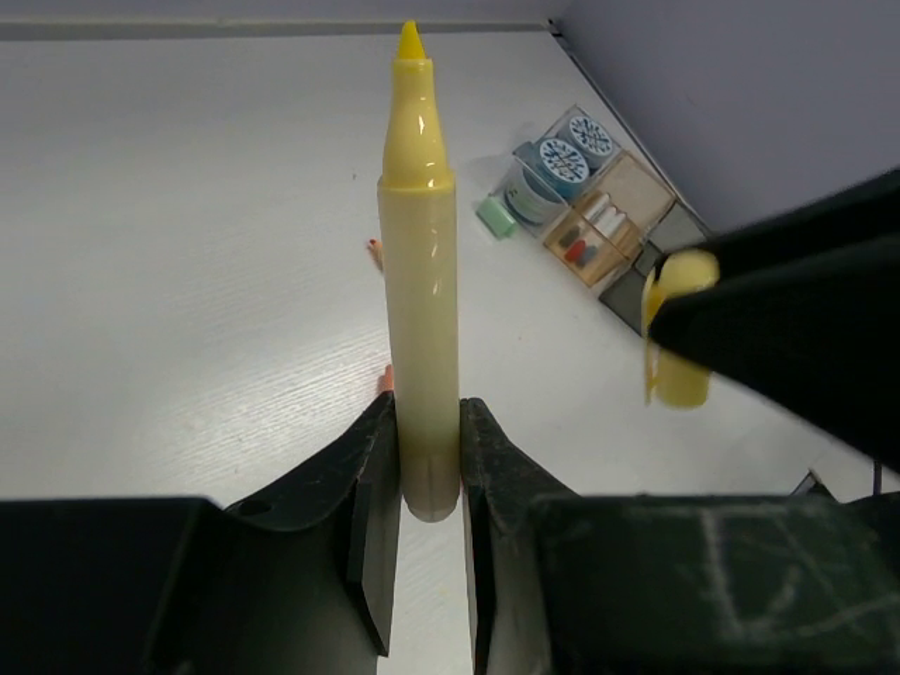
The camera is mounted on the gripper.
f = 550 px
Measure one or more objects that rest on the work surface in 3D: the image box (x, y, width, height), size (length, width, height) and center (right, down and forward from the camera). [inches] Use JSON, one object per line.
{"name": "green eraser", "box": [477, 195, 39, 44], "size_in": [1.7, 0.7, 0.8], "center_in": [1.9, -4.9, 22.8]}

